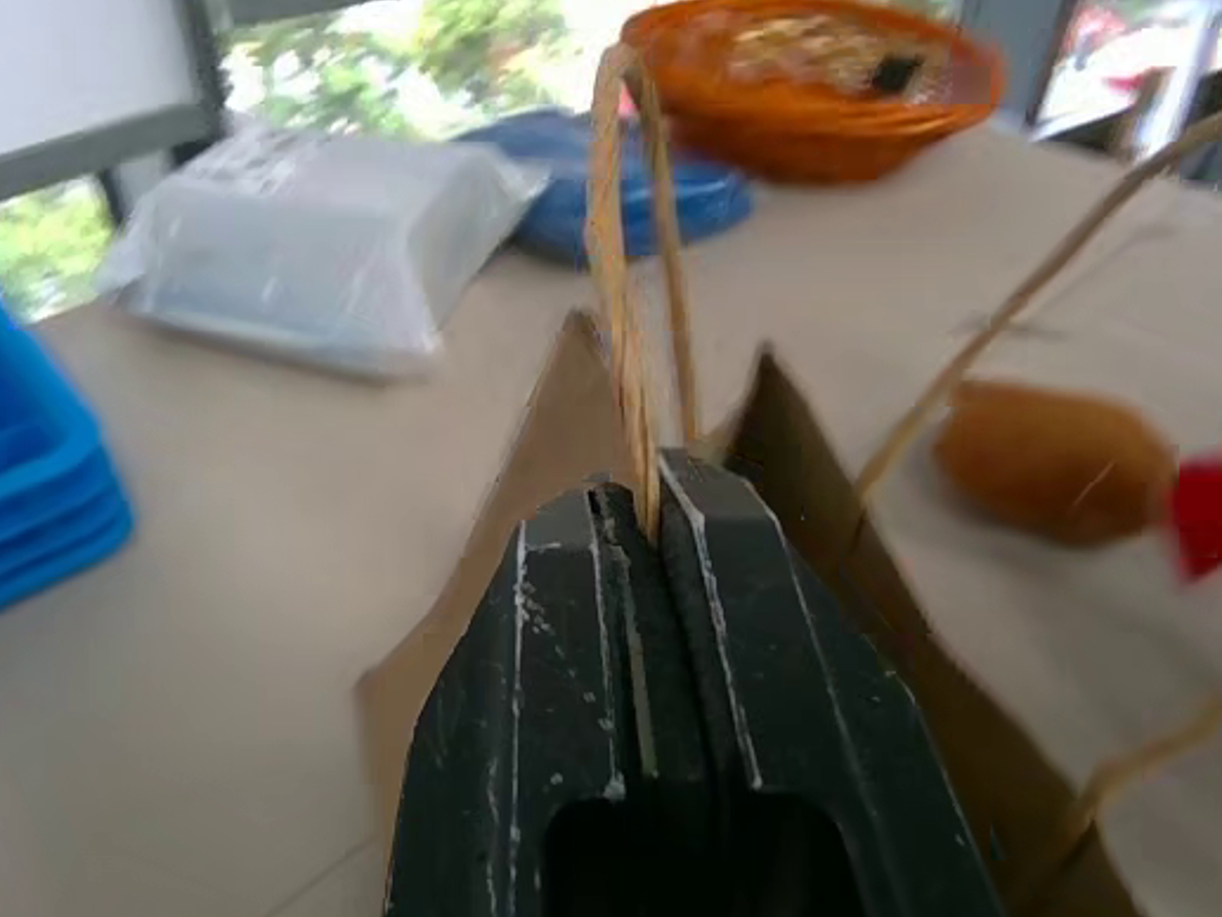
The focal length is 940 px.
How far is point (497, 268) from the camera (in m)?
0.56
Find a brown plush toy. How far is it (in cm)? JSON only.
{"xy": [1074, 469], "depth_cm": 34.7}
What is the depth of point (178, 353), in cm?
49.7
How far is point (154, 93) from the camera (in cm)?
66.0
